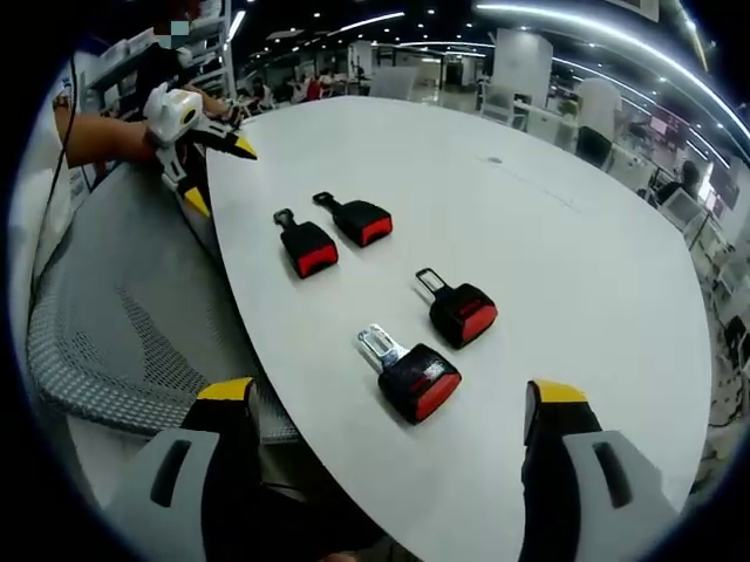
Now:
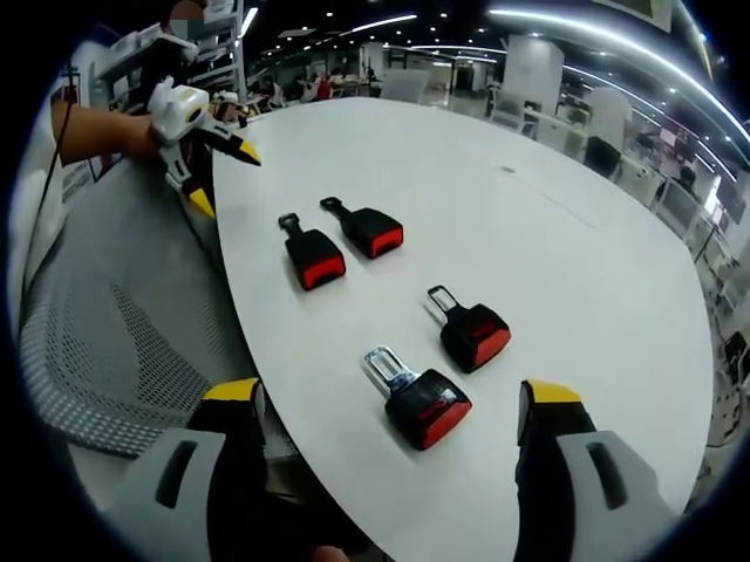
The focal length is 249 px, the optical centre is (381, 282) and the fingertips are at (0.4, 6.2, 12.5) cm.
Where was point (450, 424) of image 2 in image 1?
[442, 396]
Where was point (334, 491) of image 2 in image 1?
[333, 467]
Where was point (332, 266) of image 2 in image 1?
[325, 255]
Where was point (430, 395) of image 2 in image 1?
[420, 368]
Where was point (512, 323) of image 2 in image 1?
[498, 301]
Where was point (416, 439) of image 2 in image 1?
[409, 412]
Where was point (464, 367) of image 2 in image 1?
[453, 343]
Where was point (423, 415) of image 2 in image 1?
[414, 387]
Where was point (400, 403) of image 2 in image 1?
[391, 377]
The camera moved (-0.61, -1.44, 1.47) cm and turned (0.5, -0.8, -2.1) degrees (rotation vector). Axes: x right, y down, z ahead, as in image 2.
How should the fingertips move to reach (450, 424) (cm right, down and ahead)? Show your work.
In image 1: (442, 396)
Lens distortion: too large to triangulate
Depth ~ 15.7 cm
Right of the camera ~ 5.1 cm
Down from the camera ~ 10.5 cm
From the fingertips = (right, down, depth) - fingertips = (5.1, 10.5, 15.7) - (0.4, 6.2, 12.5) = (4.7, 4.3, 3.2) cm
If I closed now, would that point be between the fingertips? no
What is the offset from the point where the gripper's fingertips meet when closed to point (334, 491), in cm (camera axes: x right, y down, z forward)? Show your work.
In image 1: (333, 467)
Lens distortion: too large to triangulate
Depth ~ 13.2 cm
Right of the camera ~ -3.4 cm
Down from the camera ~ 15.3 cm
From the fingertips = (right, down, depth) - fingertips = (-3.4, 15.3, 13.2) - (0.4, 6.2, 12.5) = (-3.8, 9.1, 0.7) cm
If I closed now, would that point be between the fingertips? no
